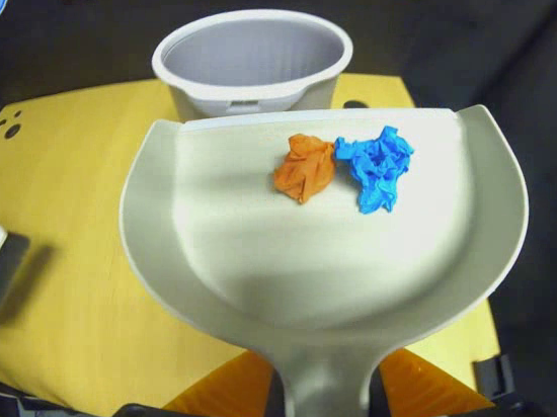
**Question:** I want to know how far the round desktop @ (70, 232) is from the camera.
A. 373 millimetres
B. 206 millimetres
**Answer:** A. 373 millimetres

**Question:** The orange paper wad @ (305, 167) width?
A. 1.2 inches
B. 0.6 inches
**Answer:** A. 1.2 inches

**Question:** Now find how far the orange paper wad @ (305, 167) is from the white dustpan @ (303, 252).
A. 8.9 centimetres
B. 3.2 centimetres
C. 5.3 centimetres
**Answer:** C. 5.3 centimetres

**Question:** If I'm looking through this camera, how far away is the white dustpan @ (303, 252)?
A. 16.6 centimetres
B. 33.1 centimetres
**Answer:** A. 16.6 centimetres

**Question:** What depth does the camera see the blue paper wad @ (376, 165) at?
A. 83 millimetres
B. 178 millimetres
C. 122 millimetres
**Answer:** B. 178 millimetres

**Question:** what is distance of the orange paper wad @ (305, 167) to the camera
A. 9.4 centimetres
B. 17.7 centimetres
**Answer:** B. 17.7 centimetres

